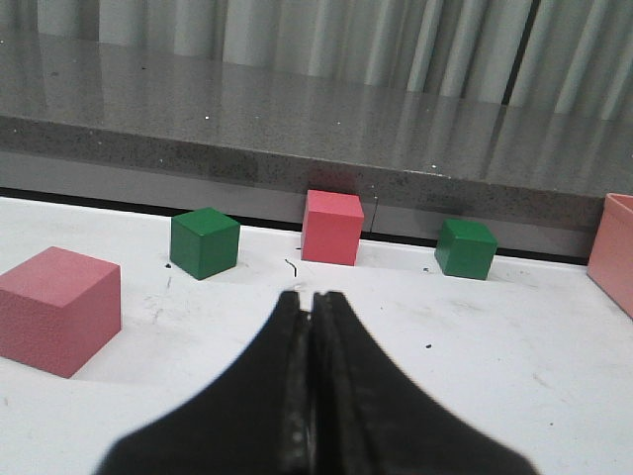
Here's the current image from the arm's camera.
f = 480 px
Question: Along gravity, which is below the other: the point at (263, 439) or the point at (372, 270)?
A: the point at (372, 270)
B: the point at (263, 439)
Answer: A: the point at (372, 270)

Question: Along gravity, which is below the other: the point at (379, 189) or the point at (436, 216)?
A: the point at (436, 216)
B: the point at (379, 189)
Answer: A: the point at (436, 216)

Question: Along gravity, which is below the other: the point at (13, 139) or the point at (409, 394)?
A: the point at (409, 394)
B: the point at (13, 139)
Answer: B: the point at (13, 139)

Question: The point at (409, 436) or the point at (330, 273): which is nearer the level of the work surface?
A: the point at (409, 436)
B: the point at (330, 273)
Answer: B: the point at (330, 273)

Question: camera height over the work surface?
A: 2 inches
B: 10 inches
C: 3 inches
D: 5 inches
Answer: B: 10 inches

